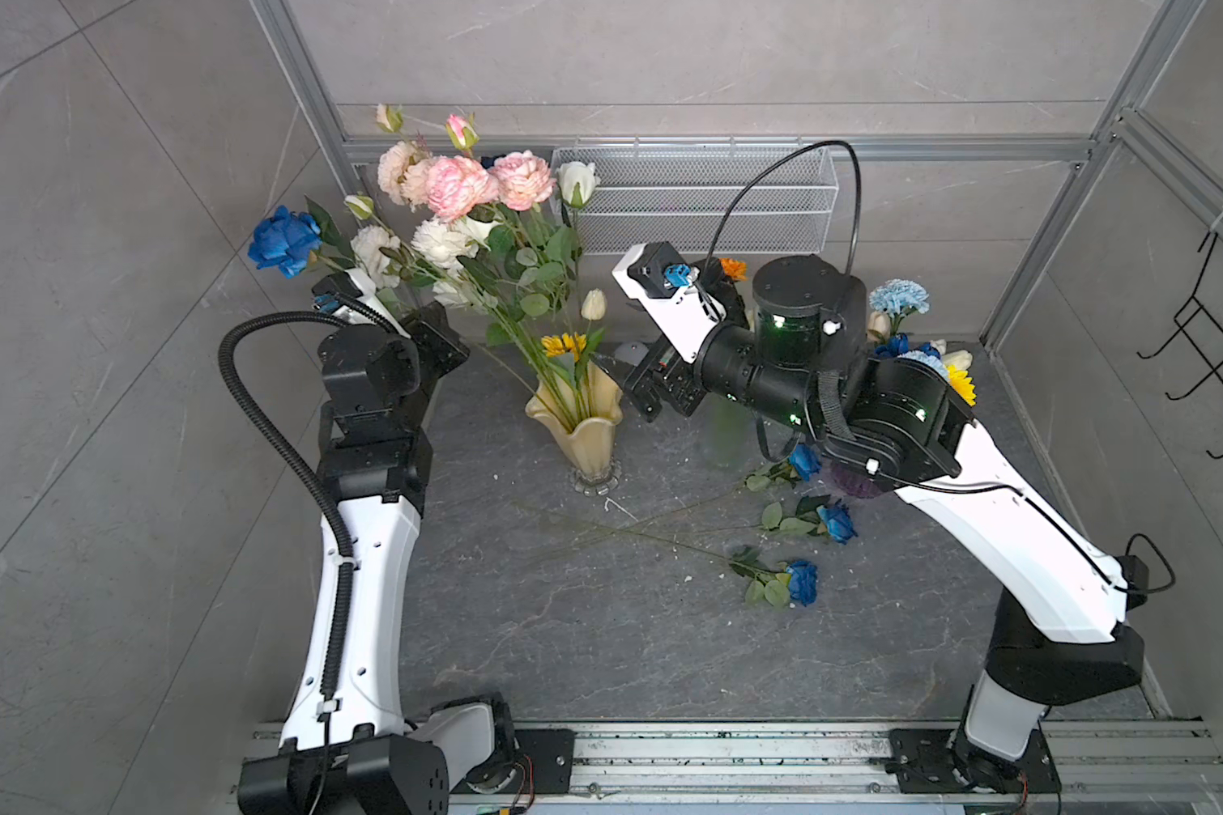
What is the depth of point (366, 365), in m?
0.493
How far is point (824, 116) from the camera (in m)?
0.913
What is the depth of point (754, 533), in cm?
95.7
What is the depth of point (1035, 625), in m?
0.445
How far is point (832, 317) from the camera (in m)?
0.360
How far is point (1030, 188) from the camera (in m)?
1.003
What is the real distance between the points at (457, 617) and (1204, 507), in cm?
104.9
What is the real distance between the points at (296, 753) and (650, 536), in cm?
60.8
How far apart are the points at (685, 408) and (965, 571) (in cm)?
67.0
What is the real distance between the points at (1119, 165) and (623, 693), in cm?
109.2
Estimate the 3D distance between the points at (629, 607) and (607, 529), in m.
0.133
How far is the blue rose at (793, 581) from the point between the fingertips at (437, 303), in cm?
61.5
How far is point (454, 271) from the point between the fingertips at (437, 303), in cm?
7.3
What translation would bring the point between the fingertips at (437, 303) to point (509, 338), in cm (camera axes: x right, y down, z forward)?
5.5, 3.2, 10.2
